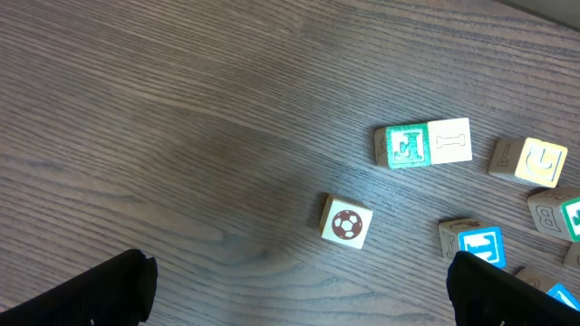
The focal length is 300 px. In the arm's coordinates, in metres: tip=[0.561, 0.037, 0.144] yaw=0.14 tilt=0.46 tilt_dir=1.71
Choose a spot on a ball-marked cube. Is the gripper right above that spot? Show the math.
Ball-marked cube: pixel (345, 222)
Spot straight below the gripper: (289, 205)
Error right in the picture ≈ 0.040 m
Error up in the picture ≈ -0.007 m
Picture right, in the arm's axes = (cos(yaw), sin(yaw)) = (cos(0.14), sin(0.14)) = (0.990, 0.140)
Picture up, in the arm's axes = (-sin(yaw), cos(yaw)) = (-0.140, 0.990)
Move = error right × picture right + error up × picture up = 0.040 × (0.990, 0.140) + (-0.007) × (-0.140, 0.990) = (0.041, -0.001) m
New position = tip + move = (0.561, 0.037) + (0.041, -0.001) = (0.602, 0.036) m
Length of the move = √(0.041² + (-0.001)²) = 0.041 m
Lined up (within 0.02 m)? 0.041 ≥ 0.02, so no
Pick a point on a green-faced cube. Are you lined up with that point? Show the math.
Green-faced cube: pixel (401, 140)
Spot straight below the gripper: (289, 205)
Error right in the picture ≈ 0.079 m
Error up in the picture ≈ 0.051 m
Picture right, in the arm's axes = (cos(yaw), sin(yaw)) = (cos(0.14), sin(0.14)) = (0.990, 0.140)
Picture up, in the arm's axes = (-sin(yaw), cos(yaw)) = (-0.140, 0.990)
Move = error right × picture right + error up × picture up = 0.079 × (0.990, 0.140) + 0.051 × (-0.140, 0.990) = (0.071, 0.062) m
New position = tip + move = (0.561, 0.037) + (0.071, 0.062) = (0.632, 0.099) m
Length of the move = √(0.071² + 0.062²) = 0.094 m
Lined up (within 0.02 m)? 0.094 ≥ 0.02, so no
